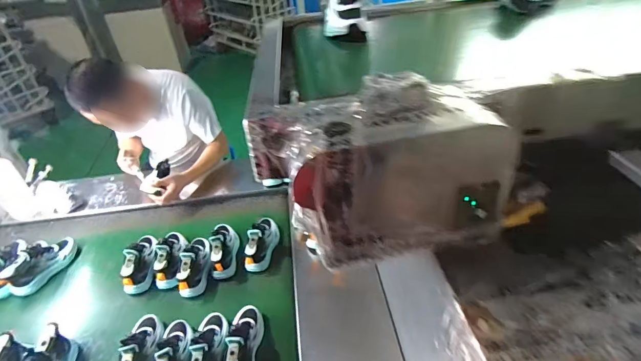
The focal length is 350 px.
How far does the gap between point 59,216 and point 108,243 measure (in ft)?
0.806

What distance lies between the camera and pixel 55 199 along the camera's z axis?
1.448m

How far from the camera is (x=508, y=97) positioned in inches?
20.05

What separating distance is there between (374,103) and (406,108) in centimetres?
4.1

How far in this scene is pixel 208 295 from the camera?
1049 millimetres

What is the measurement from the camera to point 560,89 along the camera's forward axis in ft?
2.103

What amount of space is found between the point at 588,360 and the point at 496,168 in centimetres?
24.6

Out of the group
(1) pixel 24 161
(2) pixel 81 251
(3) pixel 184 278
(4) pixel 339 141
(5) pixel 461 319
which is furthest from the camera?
(1) pixel 24 161

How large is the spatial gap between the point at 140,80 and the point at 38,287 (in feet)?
2.409

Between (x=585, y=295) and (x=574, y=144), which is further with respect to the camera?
(x=574, y=144)

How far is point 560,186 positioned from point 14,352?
125.2cm

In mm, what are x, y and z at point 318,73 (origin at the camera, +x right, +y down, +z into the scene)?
(-5, -226, 744)

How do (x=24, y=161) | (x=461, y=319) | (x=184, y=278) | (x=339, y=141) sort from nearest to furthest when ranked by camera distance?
(x=339, y=141) → (x=461, y=319) → (x=184, y=278) → (x=24, y=161)

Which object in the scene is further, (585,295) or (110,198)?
(110,198)

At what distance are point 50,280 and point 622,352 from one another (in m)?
1.421

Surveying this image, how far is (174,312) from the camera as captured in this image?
3.336ft

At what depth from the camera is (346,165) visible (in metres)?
0.415

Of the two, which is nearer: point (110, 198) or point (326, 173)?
point (326, 173)

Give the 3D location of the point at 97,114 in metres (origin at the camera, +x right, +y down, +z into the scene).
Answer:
(-0.749, -0.223, 1.189)

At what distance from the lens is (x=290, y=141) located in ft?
1.506

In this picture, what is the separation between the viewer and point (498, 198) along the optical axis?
46.9 centimetres

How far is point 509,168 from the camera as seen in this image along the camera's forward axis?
0.439m

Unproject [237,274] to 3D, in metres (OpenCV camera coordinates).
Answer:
(-0.252, 0.286, 1.077)
